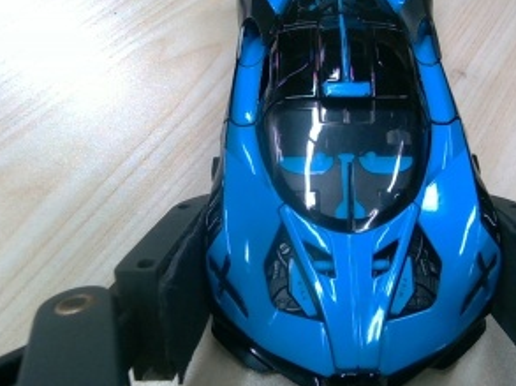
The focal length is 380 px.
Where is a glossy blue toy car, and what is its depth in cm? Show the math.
Position in the image: (353, 251)
Endpoints: (213, 190), (483, 190)
Span in the image = 483 − 213 = 270 px
Actual span ≈ 6.4 cm
Distance from the camera = focal length × actual span / span in the image = 380 × 6.4 / 270 = 9.0 cm
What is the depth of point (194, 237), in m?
0.077
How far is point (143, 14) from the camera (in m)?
0.162
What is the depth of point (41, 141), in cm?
12.7
